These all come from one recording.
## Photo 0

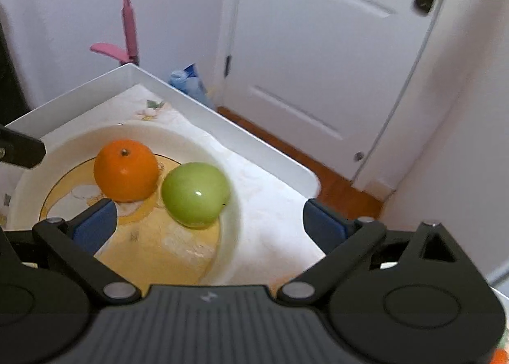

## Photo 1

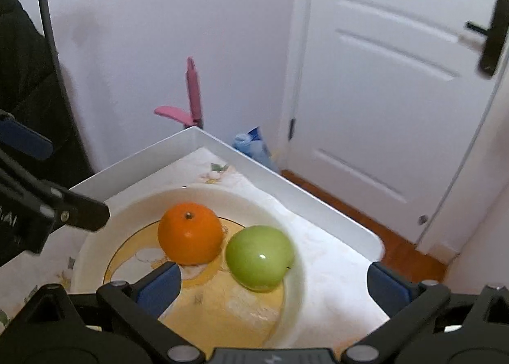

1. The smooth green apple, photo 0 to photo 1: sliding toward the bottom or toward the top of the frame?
toward the bottom
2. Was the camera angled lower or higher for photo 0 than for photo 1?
lower
